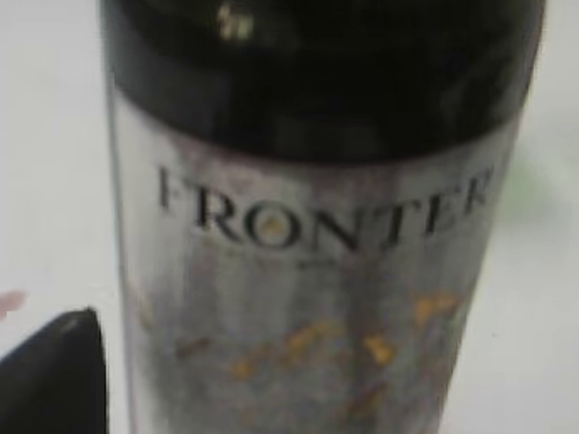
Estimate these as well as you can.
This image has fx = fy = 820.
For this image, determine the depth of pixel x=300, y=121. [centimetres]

The camera is 8.4 centimetres from pixel x=300, y=121.

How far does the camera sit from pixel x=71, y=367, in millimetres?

Roughly 109 millimetres.

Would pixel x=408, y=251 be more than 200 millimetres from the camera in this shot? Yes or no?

no

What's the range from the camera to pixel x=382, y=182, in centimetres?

Pixel x=382, y=182 sits about 8.8 centimetres away.

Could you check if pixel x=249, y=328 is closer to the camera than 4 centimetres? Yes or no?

no

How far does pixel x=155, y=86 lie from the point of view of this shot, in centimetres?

Roughly 8.9 centimetres.

